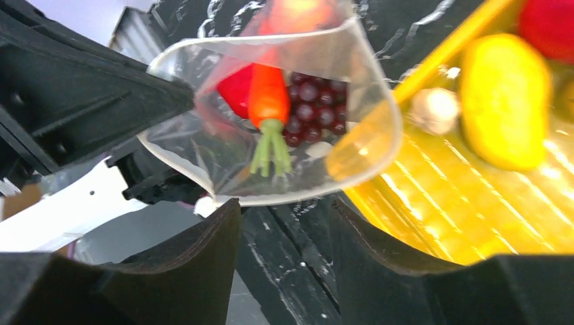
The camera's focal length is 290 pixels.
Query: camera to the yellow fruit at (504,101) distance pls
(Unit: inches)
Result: It's 9.4 in away.
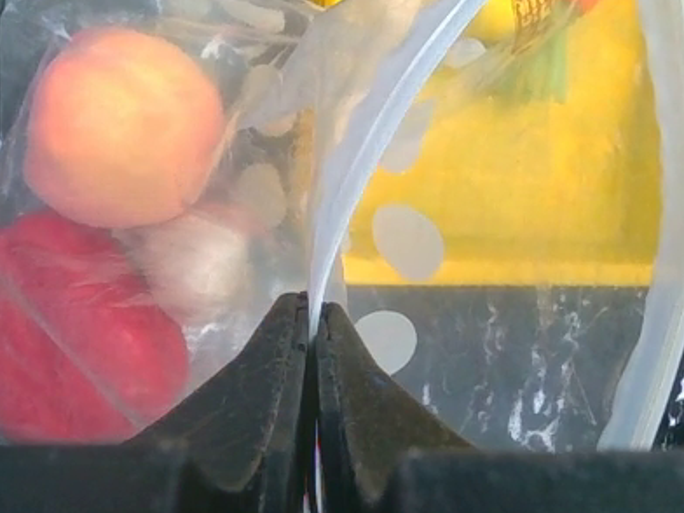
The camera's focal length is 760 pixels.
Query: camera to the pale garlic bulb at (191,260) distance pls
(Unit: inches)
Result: It's 11.0 in away.
